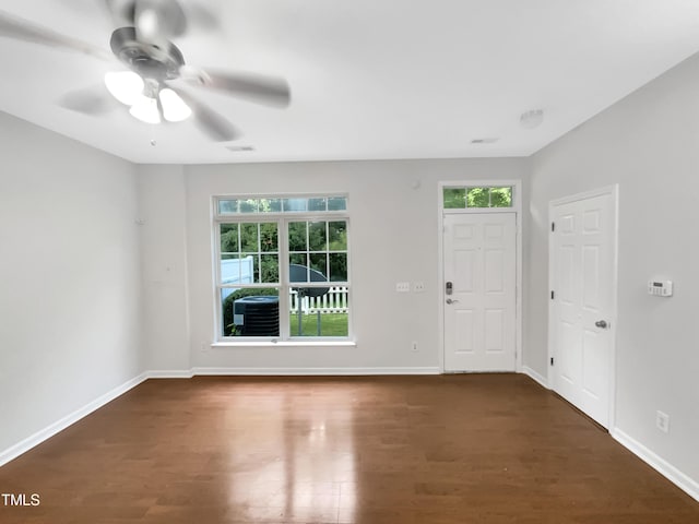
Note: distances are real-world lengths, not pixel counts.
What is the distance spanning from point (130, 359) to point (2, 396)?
1.32m

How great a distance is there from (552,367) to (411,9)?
3534 millimetres

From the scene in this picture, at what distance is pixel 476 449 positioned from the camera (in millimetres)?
2379

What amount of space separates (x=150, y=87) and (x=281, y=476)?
8.00ft

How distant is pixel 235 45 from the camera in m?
1.63

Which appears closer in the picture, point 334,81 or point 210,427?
point 334,81

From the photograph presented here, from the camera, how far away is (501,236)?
3760mm

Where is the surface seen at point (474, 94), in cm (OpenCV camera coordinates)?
(89, -119, 219)

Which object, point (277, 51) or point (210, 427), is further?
point (210, 427)

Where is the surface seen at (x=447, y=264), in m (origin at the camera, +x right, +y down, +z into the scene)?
(1.19, 0.03, 3.78)

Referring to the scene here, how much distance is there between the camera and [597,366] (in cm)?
268

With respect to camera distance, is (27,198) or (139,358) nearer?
(27,198)

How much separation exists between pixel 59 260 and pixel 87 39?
2073mm

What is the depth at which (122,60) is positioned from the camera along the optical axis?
1383mm

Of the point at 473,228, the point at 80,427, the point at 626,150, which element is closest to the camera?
the point at 626,150

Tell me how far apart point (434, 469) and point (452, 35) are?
8.81 ft

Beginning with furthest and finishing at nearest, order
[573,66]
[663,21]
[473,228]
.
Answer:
[473,228], [573,66], [663,21]

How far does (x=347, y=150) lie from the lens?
337 cm

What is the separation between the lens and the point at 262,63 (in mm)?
1796

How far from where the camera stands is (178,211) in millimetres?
3828

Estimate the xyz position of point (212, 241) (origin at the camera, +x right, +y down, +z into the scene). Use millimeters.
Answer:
(-1739, -256, 3922)

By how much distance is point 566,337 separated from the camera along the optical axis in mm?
3100

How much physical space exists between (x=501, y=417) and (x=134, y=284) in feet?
13.9
